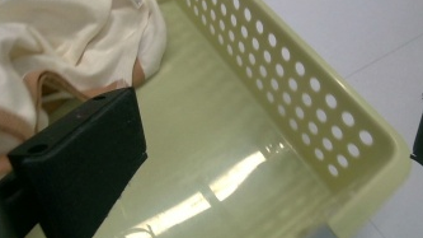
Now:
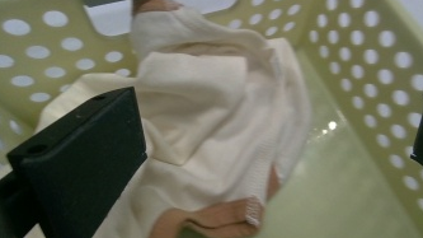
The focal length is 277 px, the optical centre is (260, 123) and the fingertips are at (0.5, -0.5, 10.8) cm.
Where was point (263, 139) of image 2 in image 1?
[128, 43]
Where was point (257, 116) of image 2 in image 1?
[126, 34]
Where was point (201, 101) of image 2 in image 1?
[75, 18]
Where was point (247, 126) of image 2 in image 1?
[117, 39]
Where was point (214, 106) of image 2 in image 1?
[87, 23]
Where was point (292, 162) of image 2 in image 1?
[154, 59]
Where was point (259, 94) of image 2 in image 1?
[127, 20]
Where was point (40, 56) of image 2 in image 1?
out of view
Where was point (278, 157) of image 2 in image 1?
[141, 55]
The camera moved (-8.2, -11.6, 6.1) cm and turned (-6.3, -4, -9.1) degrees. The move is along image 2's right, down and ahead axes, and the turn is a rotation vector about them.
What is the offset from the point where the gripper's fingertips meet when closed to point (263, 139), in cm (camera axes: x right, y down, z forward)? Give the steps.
Match in image 1: (128, 43)
Lens distortion: small
Corrected for the turn = (128, 43) rotated by (6.3, 4, 9.1) degrees = (163, -7)
Shift in y = -7 - 139 = -146 px
Pixels from centre = -7 - 123 = -130 px
Depth = (focal length * move down - pixels from centre * move ahead) / shift = (277 * (-11.6) - (-130) * 6.1) / (-146) = (-3213.2 - (-793)) / (-146) = -2420.2 / (-146) = 16.6 cm
Right of the camera = (x - centre x) * depth / focal length = (263 - 260) * 16.6 / 277 = 0.2 cm
Down from the camera = (y - centre y) * depth / focal length = (139 - 123) * 16.6 / 277 = 1.0 cm
From the fingertips = (right, down, depth) - fingertips = (0.2, 1.0, 16.6) - (0.5, -0.5, 10.8) = (-0.3, 1.5, 5.8) cm
Is that point where the fingertips would close? no
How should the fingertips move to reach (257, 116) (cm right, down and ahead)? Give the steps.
Match in image 1: (126, 34)
Lens distortion: small
Corrected for the turn = (126, 34) rotated by (6.3, 4, 9.1) degrees = (162, -17)
Shift in y = -17 - 116 = -133 px
Pixels from centre = -17 - 123 = -140 px
Depth = (focal length * move down - pixels from centre * move ahead) / shift = (277 * (-11.6) - (-140) * 6.1) / (-133) = (-3213.2 - (-854)) / (-133) = -2359.2 / (-133) = 17.7 cm
Right of the camera = (x - centre x) * depth / focal length = (257 - 260) * 17.7 / 277 = -0.2 cm
Down from the camera = (y - centre y) * depth / focal length = (116 - 123) * 17.7 / 277 = -0.4 cm
From the fingertips = (right, down, depth) - fingertips = (-0.2, -0.4, 17.7) - (0.5, -0.5, 10.8) = (-0.7, 0.1, 6.9) cm
Is that point where the fingertips would close? no
